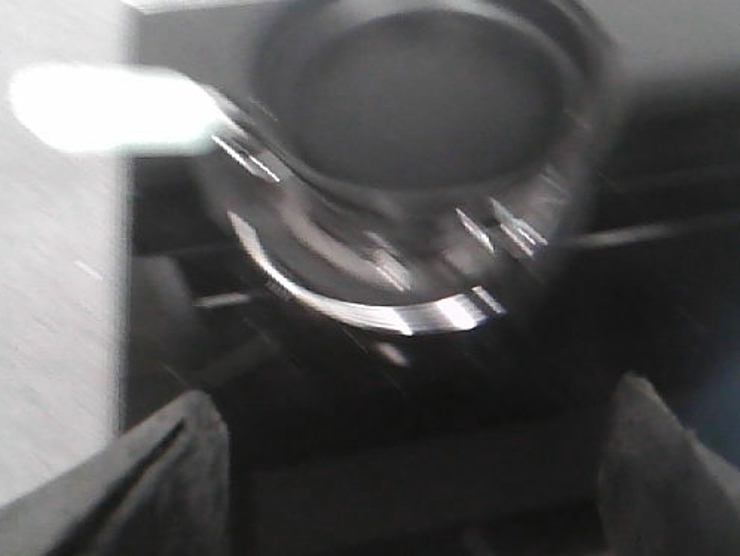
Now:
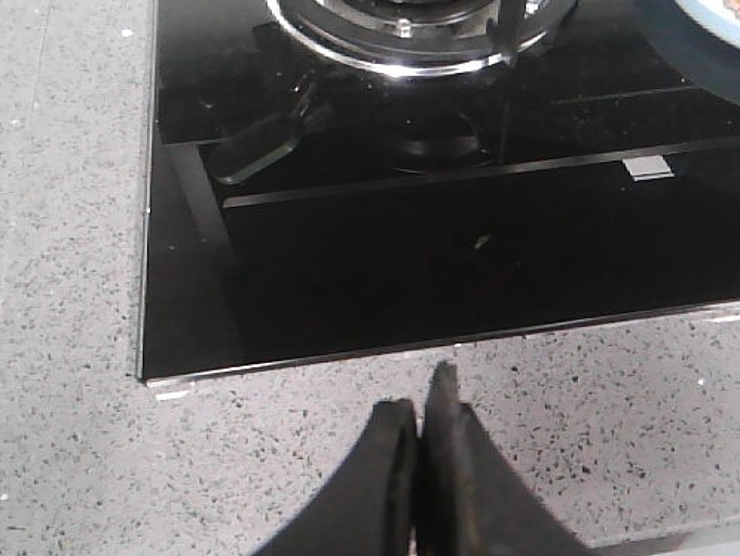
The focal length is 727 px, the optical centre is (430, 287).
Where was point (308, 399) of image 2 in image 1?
out of view
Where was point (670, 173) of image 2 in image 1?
hidden
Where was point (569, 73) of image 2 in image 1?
[547, 293]
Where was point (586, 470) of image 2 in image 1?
out of view
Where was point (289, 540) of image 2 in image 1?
on the gripper
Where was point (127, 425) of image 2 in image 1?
out of view
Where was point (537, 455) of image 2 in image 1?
out of view
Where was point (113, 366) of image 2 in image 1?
out of view
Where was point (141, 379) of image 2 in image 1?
out of view
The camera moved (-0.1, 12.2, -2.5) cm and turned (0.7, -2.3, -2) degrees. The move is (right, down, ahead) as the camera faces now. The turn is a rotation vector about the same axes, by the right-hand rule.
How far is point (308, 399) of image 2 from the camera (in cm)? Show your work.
Match in image 1: out of view, so can't triangulate
Depth ≈ 28.8 cm
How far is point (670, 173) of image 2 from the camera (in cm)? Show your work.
Match in image 1: hidden, so can't triangulate
Depth ≈ 35.0 cm
